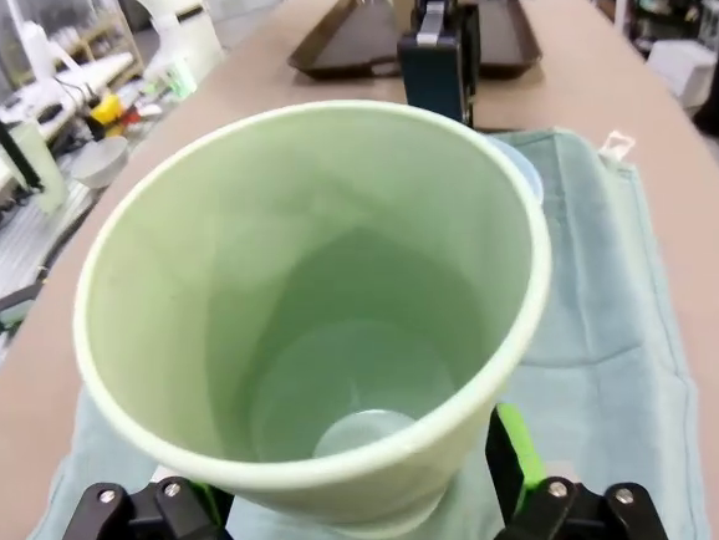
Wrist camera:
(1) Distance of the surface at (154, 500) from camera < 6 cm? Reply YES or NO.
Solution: NO
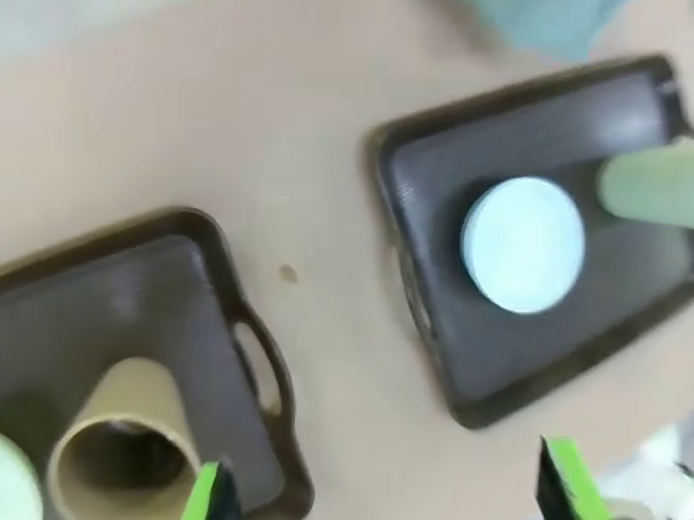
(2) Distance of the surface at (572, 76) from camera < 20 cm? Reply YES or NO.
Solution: NO
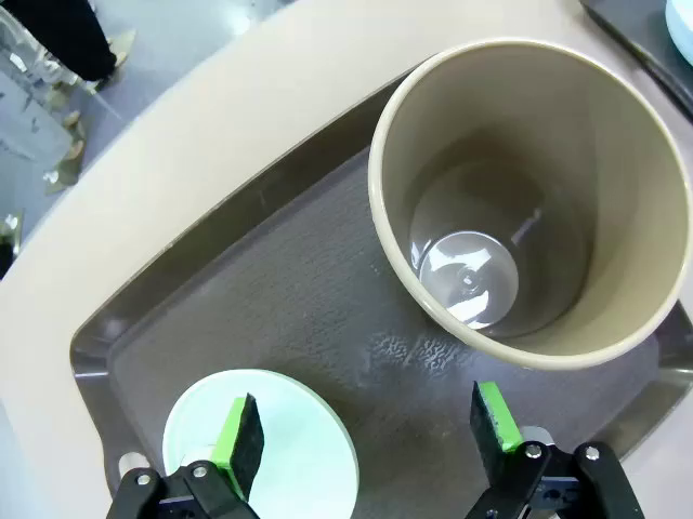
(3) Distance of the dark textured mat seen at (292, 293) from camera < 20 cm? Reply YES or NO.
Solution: NO
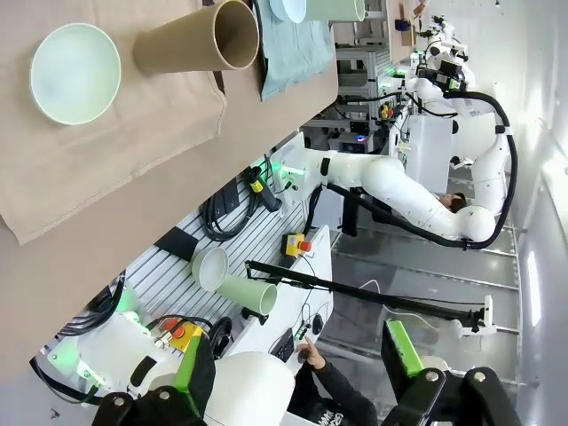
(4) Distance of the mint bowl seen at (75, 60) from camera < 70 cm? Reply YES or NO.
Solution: YES
